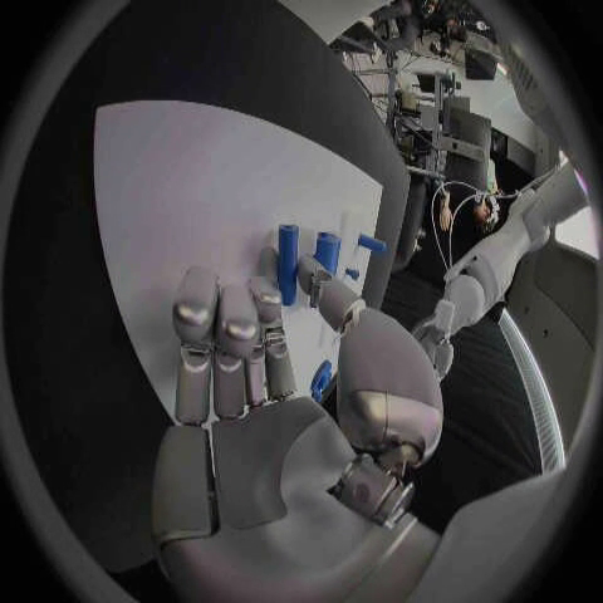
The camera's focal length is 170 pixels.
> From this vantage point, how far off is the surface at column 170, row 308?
about 8.8 centimeters
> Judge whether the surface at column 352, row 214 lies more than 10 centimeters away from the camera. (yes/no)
yes
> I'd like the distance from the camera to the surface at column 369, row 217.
about 27.4 centimeters
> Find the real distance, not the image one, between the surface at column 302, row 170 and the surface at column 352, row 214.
about 11.4 centimeters
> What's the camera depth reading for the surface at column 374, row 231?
about 32.6 centimeters
